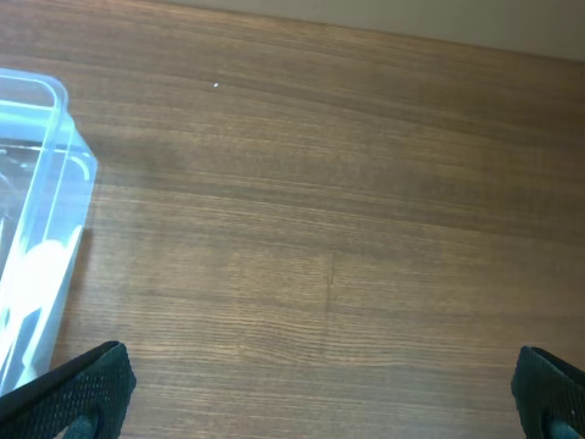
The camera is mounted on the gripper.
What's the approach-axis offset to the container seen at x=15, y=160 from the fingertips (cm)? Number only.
27.8

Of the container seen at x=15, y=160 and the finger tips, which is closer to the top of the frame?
the container seen at x=15, y=160

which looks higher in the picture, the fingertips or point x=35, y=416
the fingertips

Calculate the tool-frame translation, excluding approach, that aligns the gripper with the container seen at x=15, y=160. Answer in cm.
28.5 left, 3.0 down

